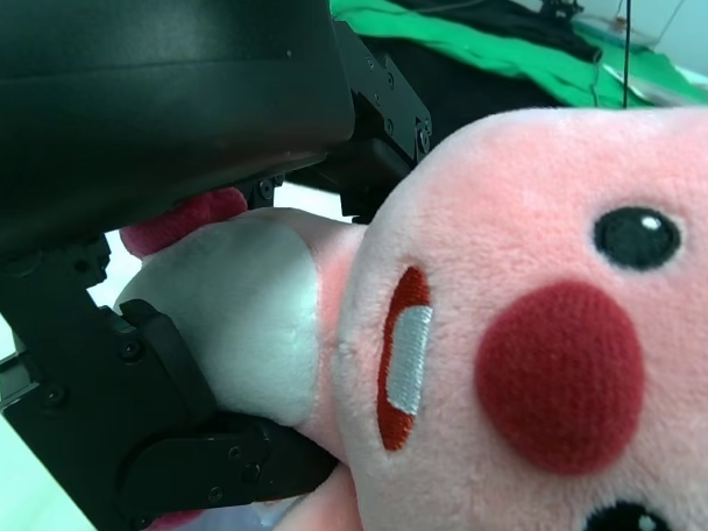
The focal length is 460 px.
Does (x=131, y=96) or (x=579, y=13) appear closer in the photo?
(x=131, y=96)

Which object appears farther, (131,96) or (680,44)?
(680,44)

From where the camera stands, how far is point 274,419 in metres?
0.10

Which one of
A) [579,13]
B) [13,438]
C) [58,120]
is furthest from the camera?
[579,13]

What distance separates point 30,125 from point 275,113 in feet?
0.11

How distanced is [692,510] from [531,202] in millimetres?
45

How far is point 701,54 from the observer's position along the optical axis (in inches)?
59.36

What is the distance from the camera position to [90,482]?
0.08 meters

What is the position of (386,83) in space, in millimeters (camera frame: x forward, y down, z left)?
(118, -47, -8)

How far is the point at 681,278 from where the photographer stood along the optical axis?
61mm

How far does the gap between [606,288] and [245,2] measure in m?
0.07

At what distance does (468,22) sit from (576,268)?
3.077ft

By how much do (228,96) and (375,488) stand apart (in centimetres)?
6.7

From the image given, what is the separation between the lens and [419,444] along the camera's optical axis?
2.86 inches

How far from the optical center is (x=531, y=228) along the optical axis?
0.07 metres

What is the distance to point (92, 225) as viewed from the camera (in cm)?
6.6

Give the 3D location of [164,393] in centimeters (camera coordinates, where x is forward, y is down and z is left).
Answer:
(8.5, 2.3, 3.5)

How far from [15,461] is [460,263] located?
23.0 centimetres

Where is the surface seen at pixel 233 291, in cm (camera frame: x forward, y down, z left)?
(9.5, 0.5, 2.5)

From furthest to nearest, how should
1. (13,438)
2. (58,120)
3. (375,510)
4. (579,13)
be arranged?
(579,13) > (13,438) > (375,510) > (58,120)

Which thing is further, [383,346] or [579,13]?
[579,13]

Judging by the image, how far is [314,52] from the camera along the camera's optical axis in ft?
0.26

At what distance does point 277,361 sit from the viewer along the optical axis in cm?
9.1
